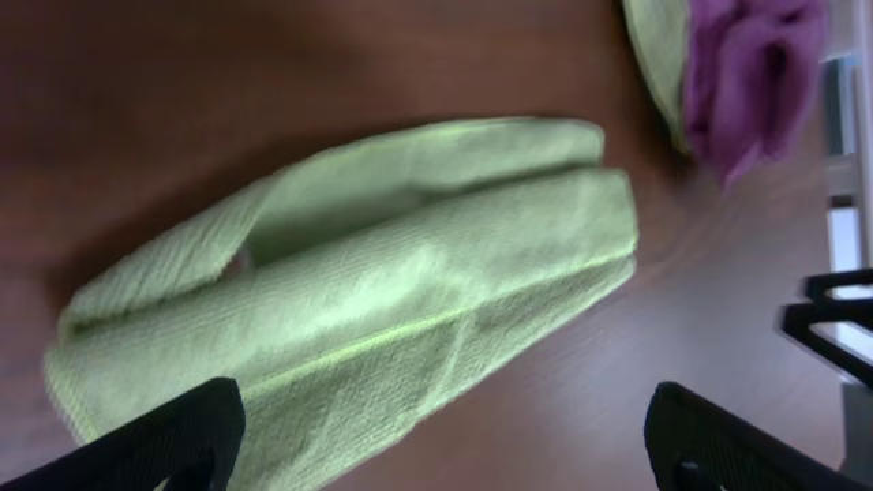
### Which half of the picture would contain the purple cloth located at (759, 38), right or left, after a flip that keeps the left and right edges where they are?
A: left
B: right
B

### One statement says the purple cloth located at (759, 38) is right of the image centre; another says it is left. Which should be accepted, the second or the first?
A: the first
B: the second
A

